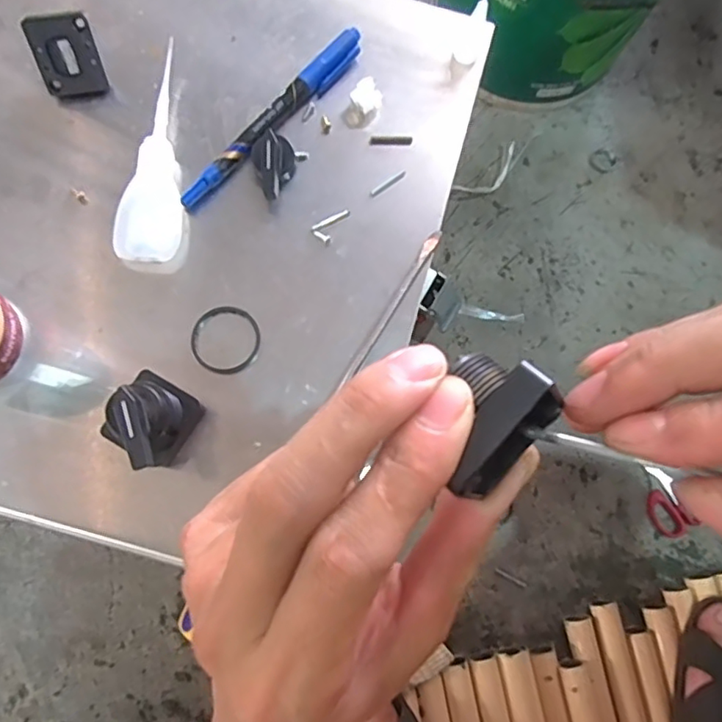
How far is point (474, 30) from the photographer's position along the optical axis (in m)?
0.33

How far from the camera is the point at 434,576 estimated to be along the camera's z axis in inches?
6.35

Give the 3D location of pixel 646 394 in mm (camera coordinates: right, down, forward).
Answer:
(69, 8, 136)

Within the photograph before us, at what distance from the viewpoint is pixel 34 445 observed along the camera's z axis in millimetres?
267

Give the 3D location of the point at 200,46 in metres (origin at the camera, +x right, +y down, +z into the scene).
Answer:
(-0.092, -0.179, 0.324)

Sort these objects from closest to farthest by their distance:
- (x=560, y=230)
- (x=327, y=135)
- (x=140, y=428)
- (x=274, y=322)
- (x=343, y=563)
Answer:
(x=343, y=563) → (x=140, y=428) → (x=274, y=322) → (x=327, y=135) → (x=560, y=230)

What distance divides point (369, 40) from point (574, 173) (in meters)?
0.50

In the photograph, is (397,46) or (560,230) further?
(560,230)

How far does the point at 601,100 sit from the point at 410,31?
1.852ft

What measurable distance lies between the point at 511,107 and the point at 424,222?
55.1 centimetres

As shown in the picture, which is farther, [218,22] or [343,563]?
[218,22]

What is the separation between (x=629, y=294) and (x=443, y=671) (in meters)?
0.49

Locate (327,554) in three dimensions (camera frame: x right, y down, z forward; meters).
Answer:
(-0.007, 0.042, 0.121)

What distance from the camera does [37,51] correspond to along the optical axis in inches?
11.55

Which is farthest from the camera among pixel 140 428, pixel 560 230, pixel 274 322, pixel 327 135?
pixel 560 230

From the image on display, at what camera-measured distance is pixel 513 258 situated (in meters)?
0.71

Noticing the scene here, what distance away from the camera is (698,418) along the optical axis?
125mm

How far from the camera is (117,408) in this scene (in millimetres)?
223

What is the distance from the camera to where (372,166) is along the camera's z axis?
31.5 cm

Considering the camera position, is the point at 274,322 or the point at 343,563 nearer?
the point at 343,563

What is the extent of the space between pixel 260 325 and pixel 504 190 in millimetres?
538

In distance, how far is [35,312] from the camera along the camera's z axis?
285 mm

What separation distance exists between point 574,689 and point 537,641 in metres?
0.05
